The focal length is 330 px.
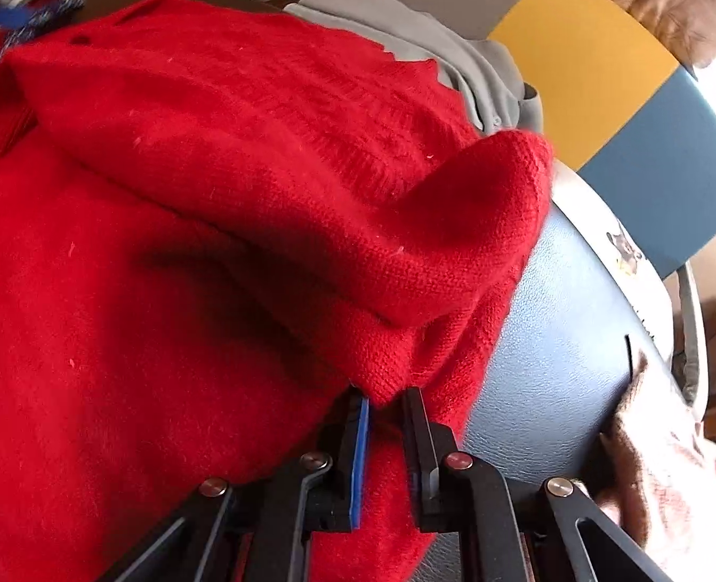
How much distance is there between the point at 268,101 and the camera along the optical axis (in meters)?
0.183

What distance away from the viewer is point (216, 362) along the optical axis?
10.9 cm

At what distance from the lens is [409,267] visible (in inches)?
4.30

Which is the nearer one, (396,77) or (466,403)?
(466,403)

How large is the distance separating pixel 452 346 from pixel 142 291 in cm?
12.6

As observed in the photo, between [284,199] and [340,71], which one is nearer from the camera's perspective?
[284,199]

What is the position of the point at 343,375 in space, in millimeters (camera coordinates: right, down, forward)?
(-6, 31, 120)

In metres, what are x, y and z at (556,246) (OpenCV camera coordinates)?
(0.171, -0.041, 0.247)

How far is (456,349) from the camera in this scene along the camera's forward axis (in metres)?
0.131

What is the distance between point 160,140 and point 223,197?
0.047m

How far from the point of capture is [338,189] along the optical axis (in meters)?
0.156

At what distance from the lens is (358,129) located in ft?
0.636

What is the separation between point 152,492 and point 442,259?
5.18 inches

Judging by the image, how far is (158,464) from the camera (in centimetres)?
8.5

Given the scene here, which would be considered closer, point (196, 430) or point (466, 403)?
point (196, 430)

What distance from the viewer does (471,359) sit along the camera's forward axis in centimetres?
13.0

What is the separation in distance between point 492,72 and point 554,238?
47.9cm

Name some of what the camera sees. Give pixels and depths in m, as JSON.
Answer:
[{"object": "red sweater", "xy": [213, 160], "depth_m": 0.112}]
